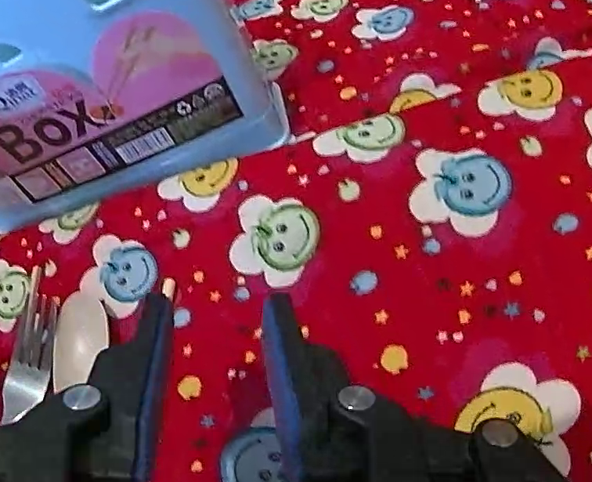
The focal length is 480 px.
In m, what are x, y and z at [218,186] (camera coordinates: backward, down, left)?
(-0.207, -0.024, 0.034)

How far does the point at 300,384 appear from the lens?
89 mm

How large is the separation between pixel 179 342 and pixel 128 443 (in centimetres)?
10.9

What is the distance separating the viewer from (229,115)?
0.21 meters

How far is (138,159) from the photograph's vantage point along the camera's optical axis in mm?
217

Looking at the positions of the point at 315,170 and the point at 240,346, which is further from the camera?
the point at 315,170

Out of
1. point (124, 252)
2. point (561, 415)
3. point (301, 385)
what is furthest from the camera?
point (124, 252)

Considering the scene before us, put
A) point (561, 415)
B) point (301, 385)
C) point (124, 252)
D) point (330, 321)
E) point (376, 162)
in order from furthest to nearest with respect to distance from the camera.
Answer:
point (124, 252) > point (376, 162) > point (330, 321) > point (561, 415) > point (301, 385)

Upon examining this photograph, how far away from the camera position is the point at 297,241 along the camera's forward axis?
0.18 metres

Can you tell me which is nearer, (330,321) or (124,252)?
(330,321)

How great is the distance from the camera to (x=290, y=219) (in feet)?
0.62

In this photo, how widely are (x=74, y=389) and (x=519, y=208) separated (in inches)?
5.84

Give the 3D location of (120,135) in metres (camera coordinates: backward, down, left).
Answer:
(-0.203, -0.047, 0.079)

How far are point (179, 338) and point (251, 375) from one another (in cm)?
3.6

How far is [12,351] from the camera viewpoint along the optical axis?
0.19 metres

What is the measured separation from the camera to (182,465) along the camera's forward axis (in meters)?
0.15

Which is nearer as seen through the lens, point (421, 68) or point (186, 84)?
point (186, 84)

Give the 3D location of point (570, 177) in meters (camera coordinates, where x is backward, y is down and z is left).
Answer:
(-0.157, -0.020, -0.103)

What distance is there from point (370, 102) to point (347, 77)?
30mm

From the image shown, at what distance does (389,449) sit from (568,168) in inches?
5.35

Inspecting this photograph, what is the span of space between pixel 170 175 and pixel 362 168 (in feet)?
0.32

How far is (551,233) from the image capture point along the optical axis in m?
0.15

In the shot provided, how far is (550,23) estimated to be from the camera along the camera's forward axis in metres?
0.21
